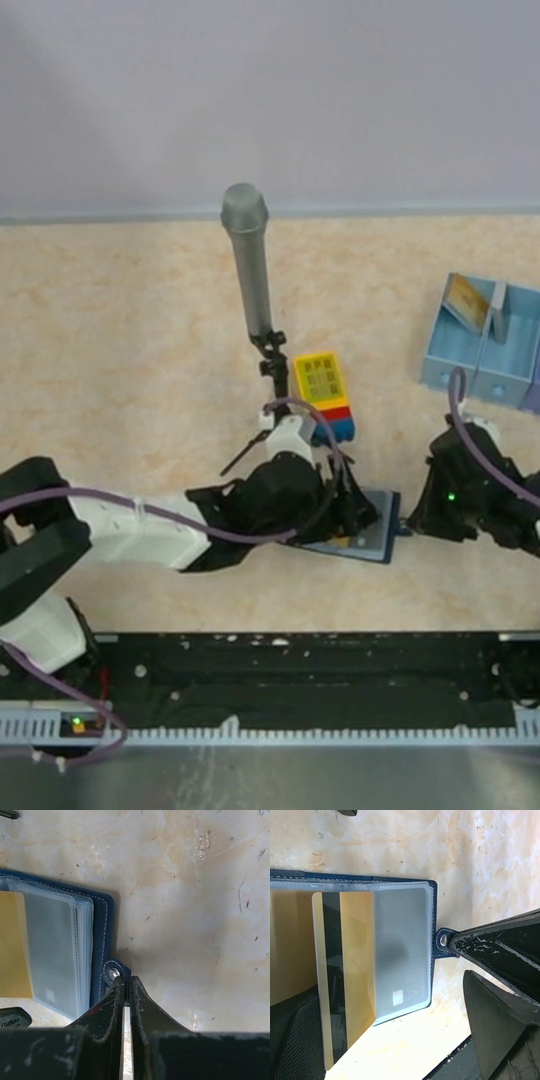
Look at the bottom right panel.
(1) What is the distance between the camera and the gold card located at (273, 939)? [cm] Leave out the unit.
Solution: 11.4
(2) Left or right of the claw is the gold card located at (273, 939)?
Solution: left
